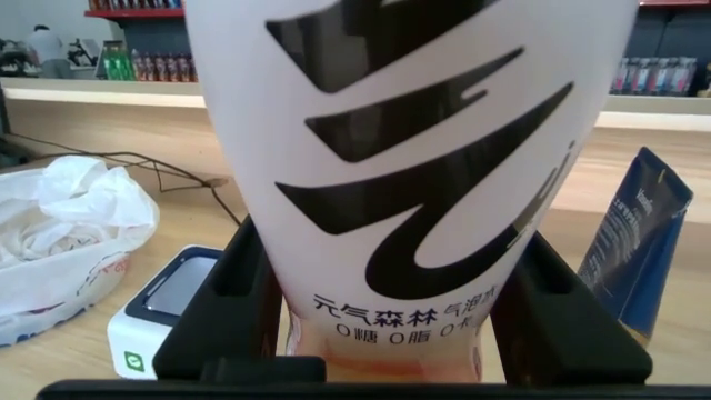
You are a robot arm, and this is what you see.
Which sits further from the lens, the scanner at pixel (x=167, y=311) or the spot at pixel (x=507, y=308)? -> scanner at pixel (x=167, y=311)
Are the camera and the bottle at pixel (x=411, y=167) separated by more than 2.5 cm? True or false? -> True.
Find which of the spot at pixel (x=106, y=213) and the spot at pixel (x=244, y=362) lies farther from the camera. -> spot at pixel (x=106, y=213)
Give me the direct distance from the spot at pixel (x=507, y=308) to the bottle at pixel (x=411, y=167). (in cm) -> 5.4
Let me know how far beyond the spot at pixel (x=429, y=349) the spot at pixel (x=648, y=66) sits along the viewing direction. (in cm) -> 145.2
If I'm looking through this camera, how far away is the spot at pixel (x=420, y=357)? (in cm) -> 8.6
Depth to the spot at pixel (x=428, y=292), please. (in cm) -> 7.2
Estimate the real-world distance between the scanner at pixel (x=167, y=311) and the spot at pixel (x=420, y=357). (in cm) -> 25.0
